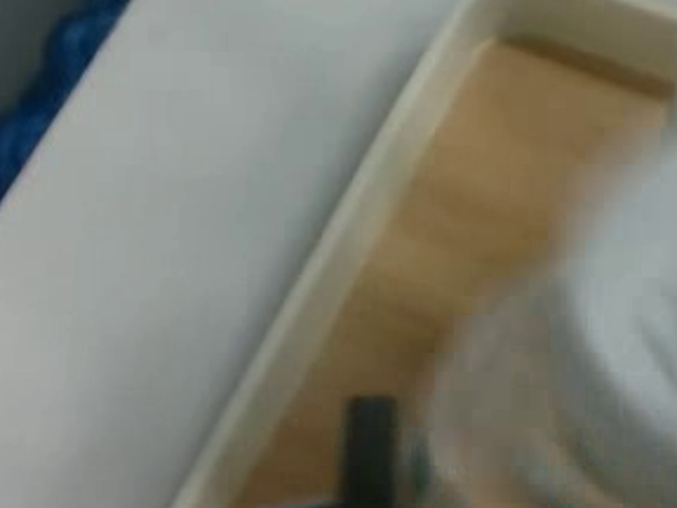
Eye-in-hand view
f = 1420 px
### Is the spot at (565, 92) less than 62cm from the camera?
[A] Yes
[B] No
A

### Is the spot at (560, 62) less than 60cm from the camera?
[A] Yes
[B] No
A

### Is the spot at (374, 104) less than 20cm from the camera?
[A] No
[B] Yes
A

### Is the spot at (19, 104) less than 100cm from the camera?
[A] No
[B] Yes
B

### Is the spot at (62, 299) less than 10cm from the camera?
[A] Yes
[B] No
B

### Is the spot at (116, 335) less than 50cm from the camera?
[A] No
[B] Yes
B

